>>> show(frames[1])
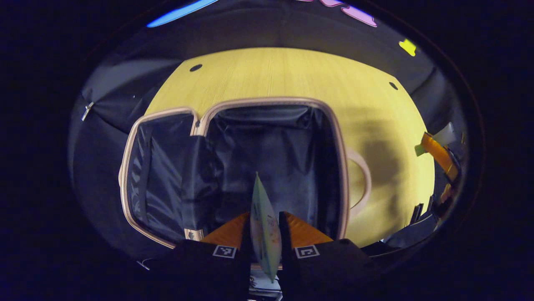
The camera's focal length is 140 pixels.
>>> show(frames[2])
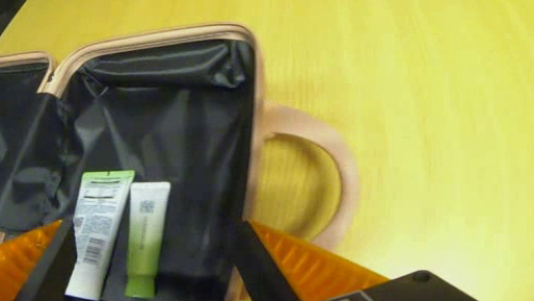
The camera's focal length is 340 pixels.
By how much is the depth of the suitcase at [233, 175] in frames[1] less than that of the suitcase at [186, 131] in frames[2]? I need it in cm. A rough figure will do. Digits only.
6
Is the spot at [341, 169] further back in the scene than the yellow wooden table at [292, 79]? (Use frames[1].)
Nope.
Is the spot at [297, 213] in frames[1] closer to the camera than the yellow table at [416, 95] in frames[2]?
Yep.
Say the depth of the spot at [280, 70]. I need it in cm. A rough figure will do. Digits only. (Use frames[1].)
31
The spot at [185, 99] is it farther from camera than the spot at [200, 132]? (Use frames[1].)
Yep.
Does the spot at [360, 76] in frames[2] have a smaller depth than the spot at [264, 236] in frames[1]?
Nope.
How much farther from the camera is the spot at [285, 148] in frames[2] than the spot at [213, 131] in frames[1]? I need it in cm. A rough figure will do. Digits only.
8
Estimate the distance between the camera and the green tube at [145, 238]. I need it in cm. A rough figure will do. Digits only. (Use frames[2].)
25
